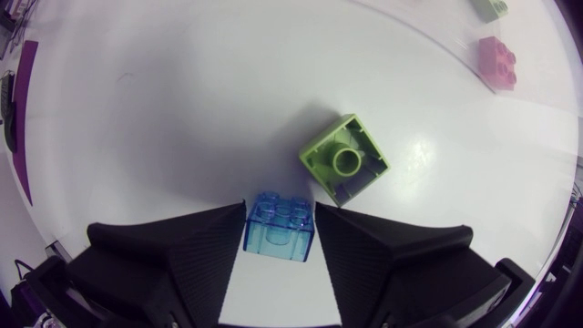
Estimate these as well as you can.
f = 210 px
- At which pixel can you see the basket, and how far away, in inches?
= No basket visible.
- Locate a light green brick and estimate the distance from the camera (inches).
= (344, 159), 4 inches
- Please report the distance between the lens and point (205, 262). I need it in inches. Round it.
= 3
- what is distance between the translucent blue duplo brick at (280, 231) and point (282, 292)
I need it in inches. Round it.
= 3
